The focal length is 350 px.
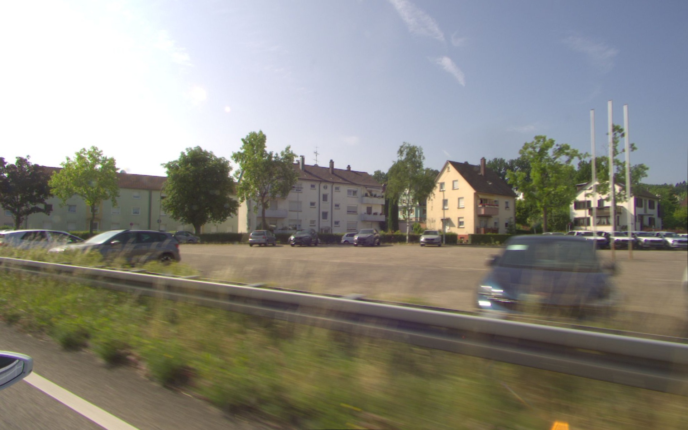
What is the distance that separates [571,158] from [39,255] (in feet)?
138

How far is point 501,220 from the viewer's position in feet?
172

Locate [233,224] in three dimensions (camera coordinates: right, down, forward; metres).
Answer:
(-21.40, 0.47, 67.65)

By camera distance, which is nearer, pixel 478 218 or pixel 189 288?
pixel 189 288

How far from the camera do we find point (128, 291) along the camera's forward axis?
5141mm

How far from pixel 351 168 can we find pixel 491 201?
24.5 metres

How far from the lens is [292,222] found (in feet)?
172

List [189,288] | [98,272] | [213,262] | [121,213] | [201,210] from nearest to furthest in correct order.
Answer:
[189,288] → [98,272] → [213,262] → [201,210] → [121,213]

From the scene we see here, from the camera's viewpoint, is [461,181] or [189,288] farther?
[461,181]

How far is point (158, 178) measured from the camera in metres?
64.4

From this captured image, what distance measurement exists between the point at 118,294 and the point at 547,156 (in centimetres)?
4063

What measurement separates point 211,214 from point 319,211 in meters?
16.4

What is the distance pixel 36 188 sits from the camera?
38944mm

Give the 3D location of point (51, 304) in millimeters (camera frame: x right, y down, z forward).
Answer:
(-4360, 1178, 5226)

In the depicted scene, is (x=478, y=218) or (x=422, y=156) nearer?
(x=422, y=156)

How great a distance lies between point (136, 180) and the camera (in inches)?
2418

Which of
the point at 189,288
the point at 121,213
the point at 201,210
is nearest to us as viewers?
the point at 189,288

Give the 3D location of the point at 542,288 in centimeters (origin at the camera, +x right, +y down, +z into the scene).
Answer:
(258, 83, 458)

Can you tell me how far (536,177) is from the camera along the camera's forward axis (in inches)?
1518

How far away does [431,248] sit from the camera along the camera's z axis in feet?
92.8

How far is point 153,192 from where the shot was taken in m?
60.7

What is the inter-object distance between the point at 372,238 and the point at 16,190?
42.1m

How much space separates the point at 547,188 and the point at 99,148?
165 ft
